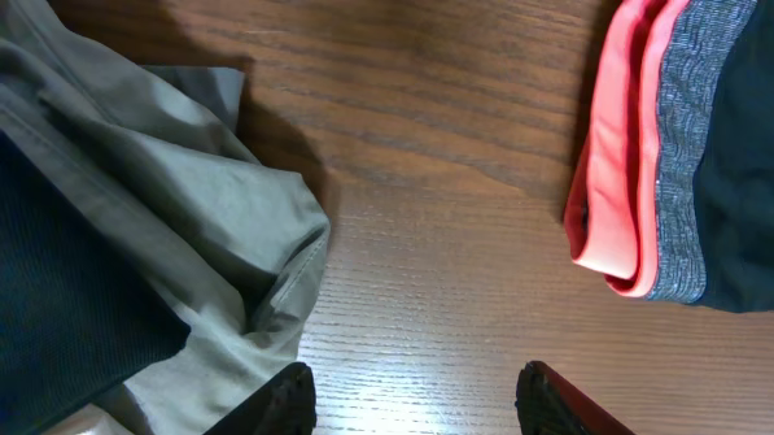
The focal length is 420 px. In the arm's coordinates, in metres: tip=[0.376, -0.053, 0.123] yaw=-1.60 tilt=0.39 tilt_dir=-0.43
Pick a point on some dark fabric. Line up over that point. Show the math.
Dark fabric: at (91, 326)
Going straight down, the gripper lands at: (375, 273)
Gap right in the image ≈ -0.086 m
Gap up in the image ≈ 0.004 m
Image right, in the arm's axes = (cos(yaw), sin(yaw)) = (cos(-1.60), sin(-1.60)) = (-0.029, -1.000)
Image up, in the arm's axes = (-sin(yaw), cos(yaw)) = (1.000, -0.029)
Move = gap right × image right + gap up × image up = -0.086 × (-0.029, -1.000) + 0.004 × (1.000, -0.029) = (0.006, 0.086) m
Target = tip + move = (0.376, -0.053) + (0.006, 0.086) = (0.382, 0.033) m
Distance to move = √(0.006² + 0.086²) = 0.086 m
Lined up before the move (within 0.02 m)? 0.086 ≥ 0.02, so no
